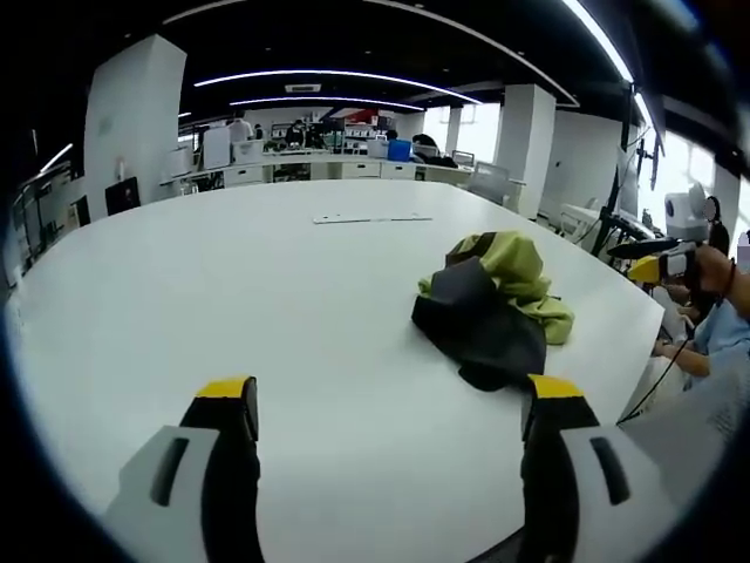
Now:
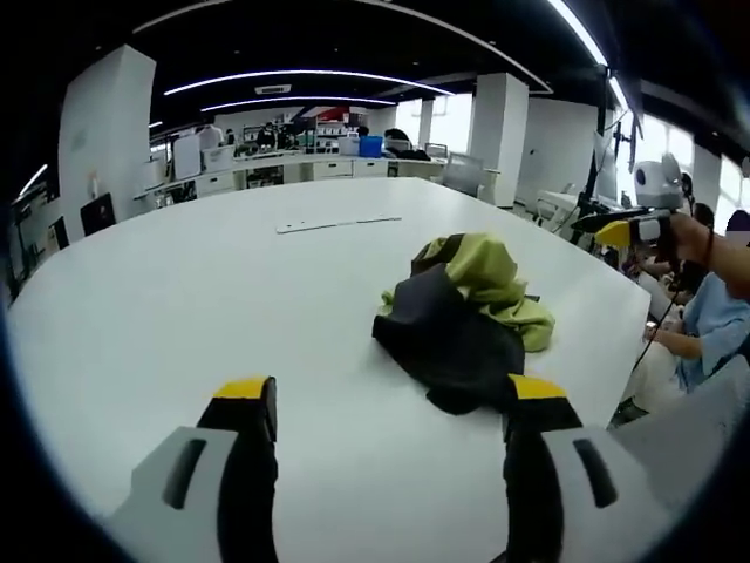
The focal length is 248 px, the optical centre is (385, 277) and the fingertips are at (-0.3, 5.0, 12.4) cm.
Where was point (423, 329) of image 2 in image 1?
[460, 310]
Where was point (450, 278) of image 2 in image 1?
[484, 268]
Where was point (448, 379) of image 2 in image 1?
[479, 358]
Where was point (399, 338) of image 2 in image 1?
[437, 319]
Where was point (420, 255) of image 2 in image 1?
[454, 249]
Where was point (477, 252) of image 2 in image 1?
[508, 248]
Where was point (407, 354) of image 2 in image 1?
[442, 335]
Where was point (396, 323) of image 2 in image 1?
[437, 303]
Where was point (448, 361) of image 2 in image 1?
[479, 343]
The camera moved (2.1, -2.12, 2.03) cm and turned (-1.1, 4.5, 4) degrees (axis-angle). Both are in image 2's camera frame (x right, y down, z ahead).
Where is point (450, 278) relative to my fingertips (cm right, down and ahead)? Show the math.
Same point in image 1: (484, 268)
Lens distortion: small
With the camera's turn undone = (484, 268) rotated by (1.1, -4.5, -4) degrees = (461, 258)
Shift in y = 258 - 278 = -20 px
Pixels from centre = 258 - 277 = -19 px
Depth = (focal length × move down - pixels from centre × move ahead) / shift = (248 × (-2.12) - (-19) × 2.03) / (-20) = (-525.76 - (-38.57)) / (-20) = -487.19 / (-20) = 24.4 cm
Right of the camera = (x - centre x) × depth / focal length = (450 - 385) × 24.4 / 248 = 6.4 cm
Down from the camera = (y - centre y) × depth / focal length = (278 - 277) × 24.4 / 248 = 0.1 cm
From the fingertips = (right, down, depth) - fingertips = (6.4, 0.1, 24.4) - (-0.3, 5.0, 12.4) = (6.7, -4.9, 12.0) cm
Between the fingers? no
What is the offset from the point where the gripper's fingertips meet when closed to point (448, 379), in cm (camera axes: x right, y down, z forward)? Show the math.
Same point in image 1: (479, 358)
Lens distortion: small
With the camera's turn undone = (479, 358) rotated by (1.1, -4.5, -4) degrees = (462, 345)
Shift in y = 345 - 379 = -34 px
Pixels from centre = 345 - 277 = 68 px
Depth = (focal length × move down - pixels from centre × move ahead) / shift = (248 × (-2.12) - 68 × 2.03) / (-34) = (-525.76 - 138.04) / (-34) = -663.8 / (-34) = 19.5 cm
Right of the camera ≈ 5.3 cm
Down from the camera ≈ 8.7 cm
From the fingertips = (right, down, depth) - fingertips = (5.3, 8.7, 19.5) - (-0.3, 5.0, 12.4) = (5.6, 3.7, 7.1) cm
Between the fingers? no
